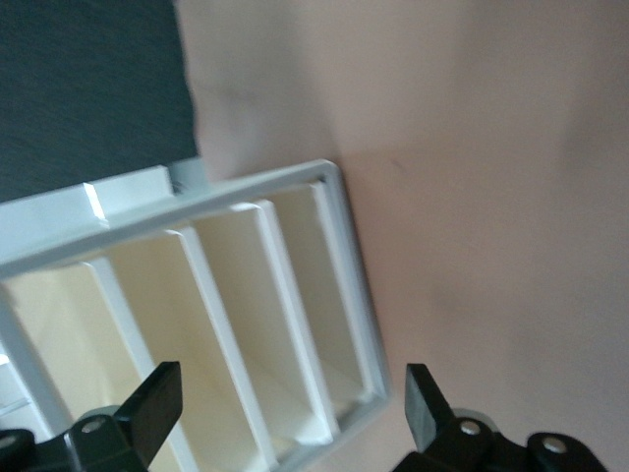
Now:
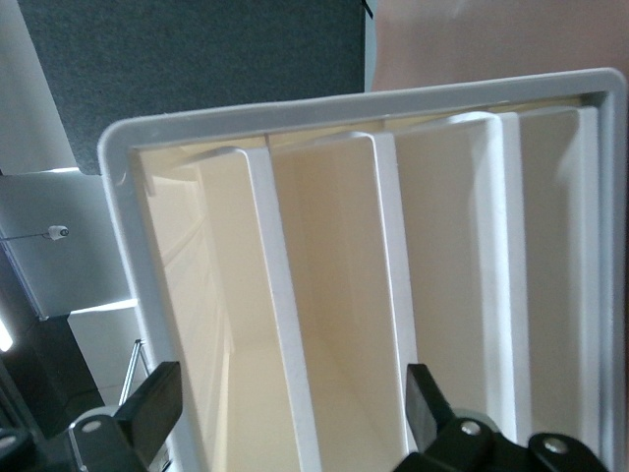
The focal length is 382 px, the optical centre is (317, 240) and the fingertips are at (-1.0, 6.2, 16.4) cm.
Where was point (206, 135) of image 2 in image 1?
[55, 260]
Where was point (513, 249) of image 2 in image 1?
[289, 283]
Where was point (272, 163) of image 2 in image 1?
[112, 264]
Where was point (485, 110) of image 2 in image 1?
[250, 202]
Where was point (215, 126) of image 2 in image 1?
[60, 253]
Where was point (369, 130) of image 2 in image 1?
[177, 226]
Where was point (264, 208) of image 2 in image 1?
[111, 297]
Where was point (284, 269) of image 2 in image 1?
[135, 334]
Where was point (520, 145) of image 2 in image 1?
[277, 220]
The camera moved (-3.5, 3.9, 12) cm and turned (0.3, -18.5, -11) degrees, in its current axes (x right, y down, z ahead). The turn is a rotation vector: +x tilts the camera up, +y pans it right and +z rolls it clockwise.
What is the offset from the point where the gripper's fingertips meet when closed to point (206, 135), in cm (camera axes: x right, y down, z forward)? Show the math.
Match in image 1: (55, 260)
Lens distortion: small
Without the rotation = (55, 260) rotated by (-0.3, 18.5, 11) degrees = (208, 227)
Disparity in y = 227 - 135 = 92 px
Pixels from centre = 227 - 240 = -13 px
Depth = (focal length * move down - pixels from centre * move ahead) / disparity = (382 * 3.9 - (-13) * 12) / 92 = (1489.8 - (-156)) / 92 = 1645.8 / 92 = 17.9 cm
Right of the camera = (x - centre x) * depth / focal length = (206 - 317) * 17.9 / 382 = -5.2 cm
Down from the camera = (y - centre y) * depth / focal length = (135 - 240) * 17.9 / 382 = -4.9 cm
Offset = (right, down, depth) - fingertips = (-5.2, -4.9, 17.9) - (-1.0, 6.2, 16.4) = (-4.2, -11.1, 1.5) cm
Would the fingertips close on that exact spot? no
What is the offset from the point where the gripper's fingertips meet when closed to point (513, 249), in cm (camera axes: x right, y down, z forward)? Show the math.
Match in image 1: (289, 283)
Lens distortion: small
Without the rotation = (289, 283) rotated by (-0.3, 18.5, 11) degrees = (405, 292)
Disparity in x = 405 - 513 = -108 px
Pixels from centre = 405 - 317 = 88 px
Depth = (focal length * move right - pixels from centre * move ahead) / disparity = (382 * (-3.5) - 88 * 12) / (-108) = (-1337 - 1056) / (-108) = -2393 / (-108) = 22.2 cm
Right of the camera = (x - centre x) * depth / focal length = (513 - 317) * 22.2 / 382 = 11.4 cm
Down from the camera = (y - centre y) * depth / focal length = (249 - 240) * 22.2 / 382 = 0.5 cm
Offset = (right, down, depth) - fingertips = (11.4, 0.5, 22.2) - (-1.0, 6.2, 16.4) = (12.4, -5.7, 5.8) cm
Would the fingertips close on that exact spot? no
